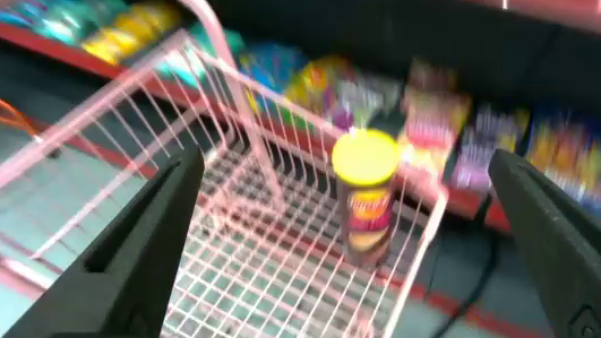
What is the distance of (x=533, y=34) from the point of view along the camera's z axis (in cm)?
69.4

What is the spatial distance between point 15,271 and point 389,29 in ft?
2.55

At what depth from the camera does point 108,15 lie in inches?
40.67

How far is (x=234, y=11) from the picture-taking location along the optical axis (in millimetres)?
970

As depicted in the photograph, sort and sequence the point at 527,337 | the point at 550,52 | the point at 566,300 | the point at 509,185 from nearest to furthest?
the point at 566,300 < the point at 509,185 < the point at 550,52 < the point at 527,337

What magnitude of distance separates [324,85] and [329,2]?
0.602 feet

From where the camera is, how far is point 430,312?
96.9cm

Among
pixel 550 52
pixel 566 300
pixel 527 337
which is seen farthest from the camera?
pixel 527 337

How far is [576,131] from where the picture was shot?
0.76 meters

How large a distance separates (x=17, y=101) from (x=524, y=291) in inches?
71.04

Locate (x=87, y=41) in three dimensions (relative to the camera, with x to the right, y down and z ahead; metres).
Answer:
(-0.540, -0.326, 0.976)

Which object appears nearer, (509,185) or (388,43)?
(509,185)

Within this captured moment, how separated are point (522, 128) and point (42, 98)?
5.116ft

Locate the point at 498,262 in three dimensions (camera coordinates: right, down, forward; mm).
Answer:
(586, 277, 1037)

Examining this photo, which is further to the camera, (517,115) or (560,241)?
(517,115)

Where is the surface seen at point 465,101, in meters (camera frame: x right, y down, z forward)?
(0.391, -0.159, 0.842)

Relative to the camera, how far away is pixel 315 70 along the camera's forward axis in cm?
91.5

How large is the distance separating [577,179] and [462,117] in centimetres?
26.1

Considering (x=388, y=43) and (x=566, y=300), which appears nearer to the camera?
(x=566, y=300)

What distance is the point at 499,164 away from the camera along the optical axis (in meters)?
0.12

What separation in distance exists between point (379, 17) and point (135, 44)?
2.019ft

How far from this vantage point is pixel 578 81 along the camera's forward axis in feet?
2.37

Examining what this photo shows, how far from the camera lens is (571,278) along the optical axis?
0.09 m
